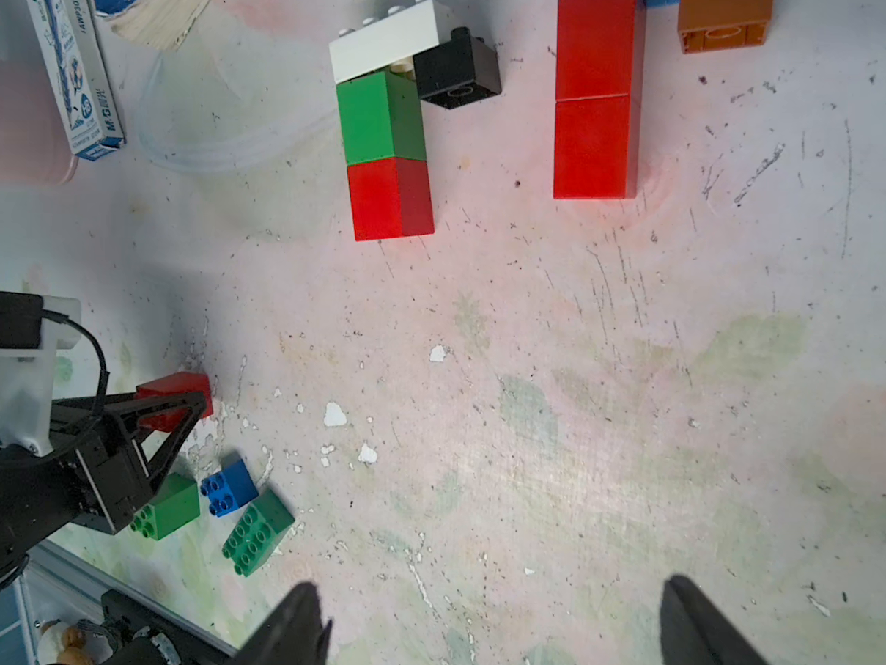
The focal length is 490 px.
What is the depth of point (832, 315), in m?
0.216
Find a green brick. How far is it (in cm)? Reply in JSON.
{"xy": [382, 120], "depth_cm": 25.7}
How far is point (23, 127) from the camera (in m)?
0.380
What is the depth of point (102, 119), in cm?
37.8
